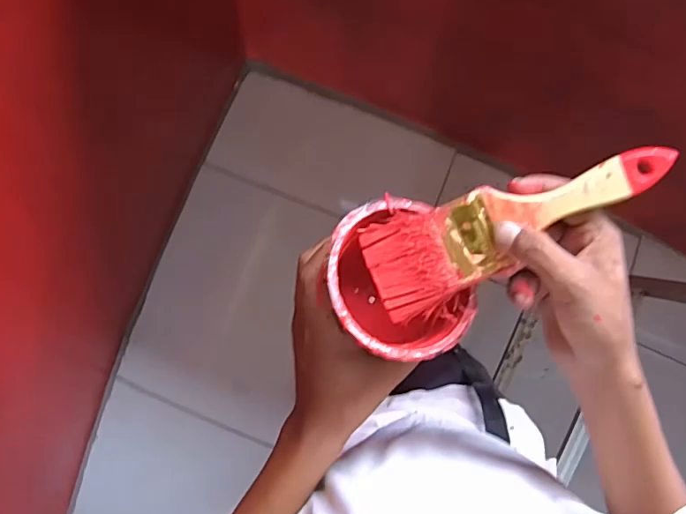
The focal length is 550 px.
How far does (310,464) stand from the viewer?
1.170 feet

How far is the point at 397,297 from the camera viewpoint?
0.310 m

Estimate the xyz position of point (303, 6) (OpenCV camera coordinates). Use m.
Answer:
(-0.077, -0.494, 0.993)

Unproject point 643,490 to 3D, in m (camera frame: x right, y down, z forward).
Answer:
(0.202, 0.156, 0.301)

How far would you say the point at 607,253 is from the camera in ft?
0.937

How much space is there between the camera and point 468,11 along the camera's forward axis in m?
0.842

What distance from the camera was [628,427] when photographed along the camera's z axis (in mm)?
294

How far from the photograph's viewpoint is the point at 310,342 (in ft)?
1.108

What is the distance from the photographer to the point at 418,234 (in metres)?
0.305

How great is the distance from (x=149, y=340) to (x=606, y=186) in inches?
47.39

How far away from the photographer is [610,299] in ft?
0.898

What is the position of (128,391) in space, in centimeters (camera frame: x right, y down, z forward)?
(-54.0, 33.7, 126.8)

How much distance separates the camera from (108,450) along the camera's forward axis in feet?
4.060
